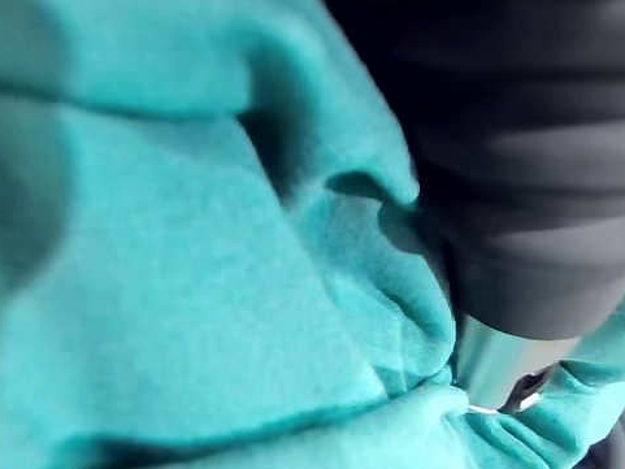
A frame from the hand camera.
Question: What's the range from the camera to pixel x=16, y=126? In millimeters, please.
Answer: Approximately 90 mm.

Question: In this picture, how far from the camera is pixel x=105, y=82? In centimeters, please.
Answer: Somewhere near 9 cm.

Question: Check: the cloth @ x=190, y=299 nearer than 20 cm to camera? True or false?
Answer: true

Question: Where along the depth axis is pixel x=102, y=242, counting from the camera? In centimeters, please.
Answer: I'd estimate 9 cm.

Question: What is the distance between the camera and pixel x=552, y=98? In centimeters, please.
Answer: 9 cm from the camera.

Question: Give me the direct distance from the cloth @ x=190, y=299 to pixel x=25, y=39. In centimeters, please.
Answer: Roughly 6 cm in a straight line.

